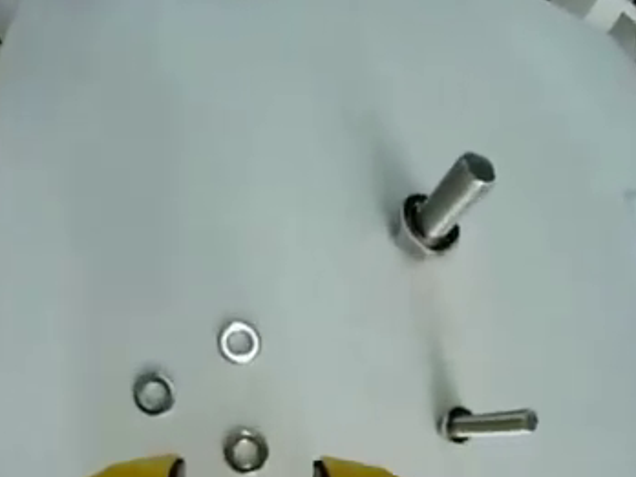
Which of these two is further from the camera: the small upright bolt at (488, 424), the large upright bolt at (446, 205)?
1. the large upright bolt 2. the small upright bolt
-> 1.
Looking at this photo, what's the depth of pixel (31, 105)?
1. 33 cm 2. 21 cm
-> 2.
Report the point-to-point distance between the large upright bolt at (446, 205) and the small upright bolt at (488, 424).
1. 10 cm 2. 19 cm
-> 1.
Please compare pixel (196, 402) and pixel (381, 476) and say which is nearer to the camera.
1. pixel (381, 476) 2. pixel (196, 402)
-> 1.
